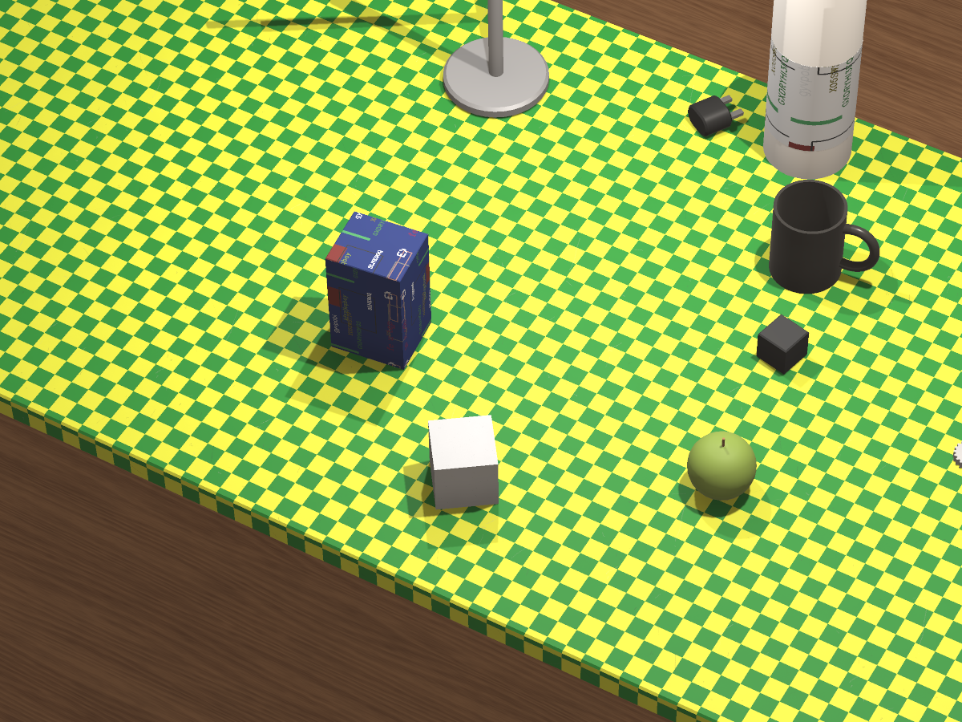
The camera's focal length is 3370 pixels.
Q1. depth from camera for the cube at column 463, row 462
Measure in feet.
A1. Approximately 9.9 ft

Q2. How far into the scene is the block at column 782, row 344, counting from the camera in feet?
A2. Approximately 10.3 ft

Q3. how far is it the point at column 691, row 456 to the cube at column 463, row 462
Measure in feet.
A3. Approximately 0.7 ft

Q4. Estimate the camera's range to the point at column 280, row 183. Measure in feet.
A4. Approximately 10.9 ft

Q5. What's the camera depth reading for the mug at column 813, row 237 in feet?
A5. Approximately 10.4 ft

